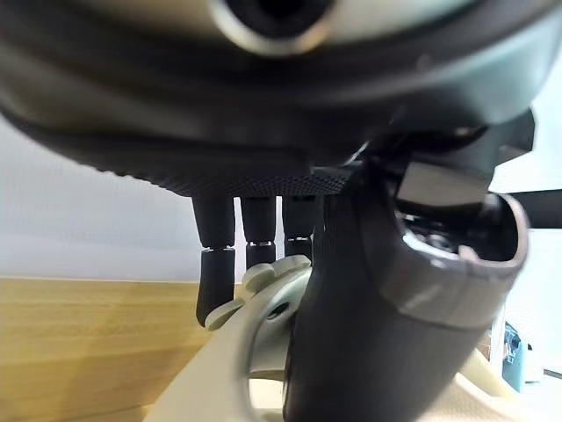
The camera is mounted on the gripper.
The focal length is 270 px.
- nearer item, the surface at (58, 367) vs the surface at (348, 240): The surface at (348, 240).
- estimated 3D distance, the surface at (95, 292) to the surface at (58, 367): 0.045 metres.
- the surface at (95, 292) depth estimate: 0.173 metres.
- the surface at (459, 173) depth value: 0.062 metres.
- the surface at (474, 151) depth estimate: 0.062 metres.
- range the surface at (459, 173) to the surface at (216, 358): 0.082 metres.
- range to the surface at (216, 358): 0.079 metres.
